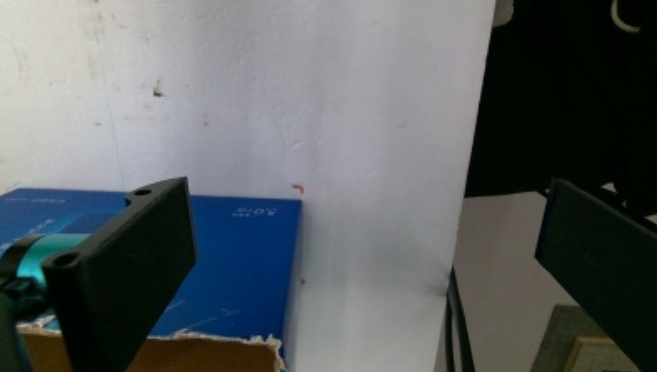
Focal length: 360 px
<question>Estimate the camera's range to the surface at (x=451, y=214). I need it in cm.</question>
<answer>31.8 cm</answer>
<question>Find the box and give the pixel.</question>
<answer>(x=232, y=257)</answer>
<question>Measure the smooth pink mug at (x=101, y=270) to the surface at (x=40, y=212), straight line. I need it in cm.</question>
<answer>smooth pink mug not found</answer>
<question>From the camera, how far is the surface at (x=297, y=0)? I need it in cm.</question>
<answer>26.1 cm</answer>
